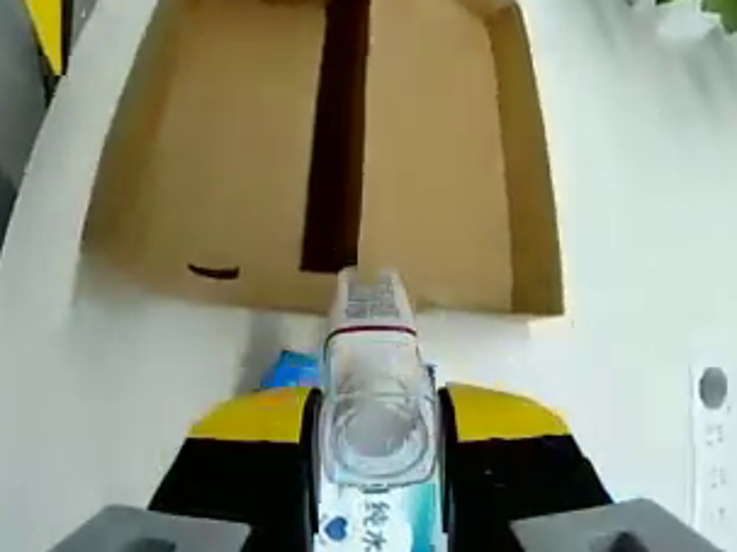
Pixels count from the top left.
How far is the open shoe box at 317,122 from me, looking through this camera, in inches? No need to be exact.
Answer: Approx. 15 inches.
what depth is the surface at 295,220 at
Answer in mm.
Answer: Approx. 366 millimeters.
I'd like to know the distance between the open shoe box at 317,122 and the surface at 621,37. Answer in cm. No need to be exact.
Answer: Approx. 39 centimeters.
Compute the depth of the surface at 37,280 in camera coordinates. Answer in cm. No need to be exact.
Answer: Approx. 32 centimeters.
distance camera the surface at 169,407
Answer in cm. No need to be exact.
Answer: Approx. 32 centimeters.
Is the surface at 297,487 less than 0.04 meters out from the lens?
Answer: No.
